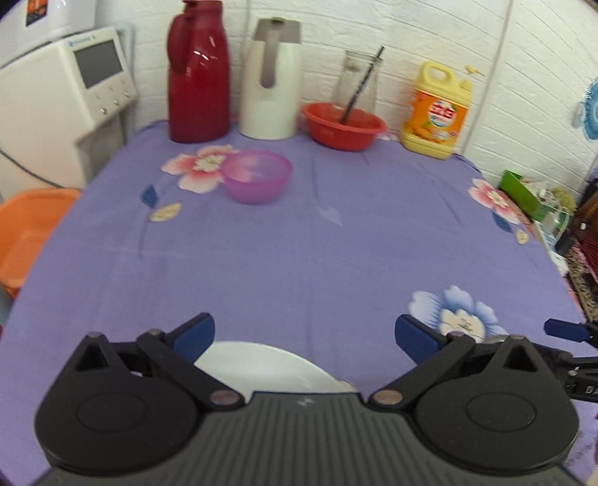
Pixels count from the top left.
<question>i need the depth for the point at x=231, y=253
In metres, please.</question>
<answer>0.307 m.</answer>
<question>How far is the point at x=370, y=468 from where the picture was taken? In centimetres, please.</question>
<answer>Estimated at 3.9 cm.</answer>
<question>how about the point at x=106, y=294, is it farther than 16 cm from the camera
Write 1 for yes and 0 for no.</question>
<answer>1</answer>
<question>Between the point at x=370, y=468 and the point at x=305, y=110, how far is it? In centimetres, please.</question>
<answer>Estimated: 59.8 cm.</answer>
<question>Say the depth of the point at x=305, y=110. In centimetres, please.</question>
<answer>That's 53.7 cm.</answer>
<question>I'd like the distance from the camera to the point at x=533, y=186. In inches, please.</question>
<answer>28.9 in, roughly.</answer>
